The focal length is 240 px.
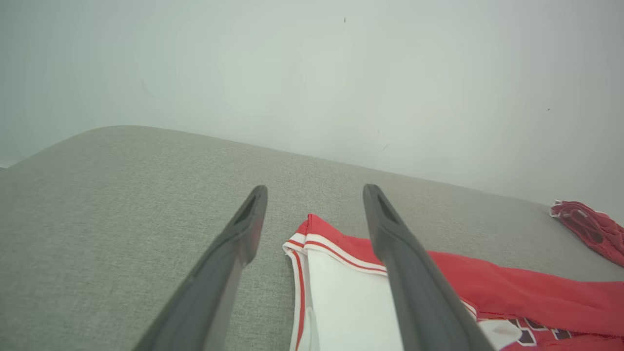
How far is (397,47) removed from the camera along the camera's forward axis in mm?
509

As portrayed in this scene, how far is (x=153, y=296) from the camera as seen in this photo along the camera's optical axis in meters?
0.18

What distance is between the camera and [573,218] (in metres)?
0.45

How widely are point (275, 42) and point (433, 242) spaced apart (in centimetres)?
48.5

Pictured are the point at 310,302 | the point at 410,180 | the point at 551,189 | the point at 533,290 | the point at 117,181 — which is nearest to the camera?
the point at 310,302

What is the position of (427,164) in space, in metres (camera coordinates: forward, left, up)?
(0.656, -0.317, 0.061)

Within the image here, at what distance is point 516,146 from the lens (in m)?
0.64

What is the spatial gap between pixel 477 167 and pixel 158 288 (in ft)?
2.53

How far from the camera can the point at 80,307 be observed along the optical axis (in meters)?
0.16

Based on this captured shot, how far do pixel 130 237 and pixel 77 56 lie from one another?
1.840 ft

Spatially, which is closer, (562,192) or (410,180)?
(410,180)

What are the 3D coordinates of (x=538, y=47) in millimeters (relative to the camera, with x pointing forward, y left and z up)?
(511, -515, 318)

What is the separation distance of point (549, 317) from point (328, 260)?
224 mm

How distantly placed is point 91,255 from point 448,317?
0.852ft

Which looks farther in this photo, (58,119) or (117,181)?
(58,119)

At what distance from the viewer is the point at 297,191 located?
12.69 inches

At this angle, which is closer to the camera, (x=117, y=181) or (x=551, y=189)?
(x=117, y=181)

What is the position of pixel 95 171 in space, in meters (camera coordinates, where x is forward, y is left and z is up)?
(0.282, 0.269, 0.018)

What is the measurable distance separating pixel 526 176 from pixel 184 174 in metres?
0.88

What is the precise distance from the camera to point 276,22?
1.570ft

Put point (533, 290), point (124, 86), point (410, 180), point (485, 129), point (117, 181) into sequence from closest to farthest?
1. point (533, 290)
2. point (117, 181)
3. point (410, 180)
4. point (124, 86)
5. point (485, 129)

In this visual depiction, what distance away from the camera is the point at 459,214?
14.86 inches

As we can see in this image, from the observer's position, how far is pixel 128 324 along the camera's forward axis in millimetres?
158
